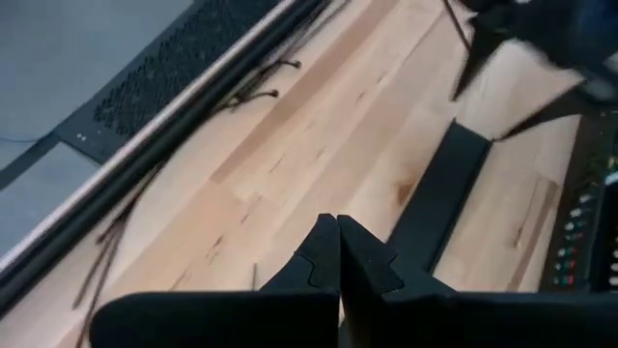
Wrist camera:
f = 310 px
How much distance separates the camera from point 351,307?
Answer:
8.4 centimeters
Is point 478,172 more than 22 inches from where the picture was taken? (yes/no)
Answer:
no
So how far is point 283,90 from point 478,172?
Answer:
23.6 centimeters
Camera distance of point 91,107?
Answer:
64.1 centimeters
